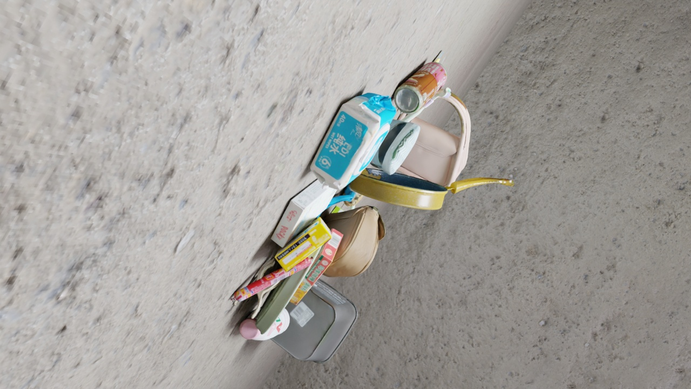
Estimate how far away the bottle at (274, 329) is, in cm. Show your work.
Edges: (239, 333), (290, 319)
Real size across the view ~ 11.1 cm
Size in the image = sqrt((290 - 239)**2 + (333 - 319)**2) = 53 px
Focal length ~ 500 px
Distance = focal length * real size / size in the image = 500 * 11.1 / 53 = 104.7 cm
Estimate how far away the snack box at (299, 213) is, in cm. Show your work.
Edges: (271, 239), (331, 187)
Real size across the view ~ 12.7 cm
Size in the image = sqrt((331 - 271)**2 + (239 - 187)**2) = 79 px
Distance = focal length * real size / size in the image = 500 * 12.7 / 79 = 80.4 cm
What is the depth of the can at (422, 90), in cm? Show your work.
Edges: (396, 108), (444, 67)
Real size across the view ~ 12.1 cm
Size in the image = sqrt((444 - 396)**2 + (108 - 67)**2) = 63 px
Distance = focal length * real size / size in the image = 500 * 12.1 / 63 = 96.0 cm
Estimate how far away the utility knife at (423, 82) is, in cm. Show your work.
Edges: (397, 109), (444, 69)
Real size across the view ~ 13.4 cm
Size in the image = sqrt((444 - 397)**2 + (109 - 69)**2) = 62 px
Distance = focal length * real size / size in the image = 500 * 13.4 / 62 = 108.1 cm
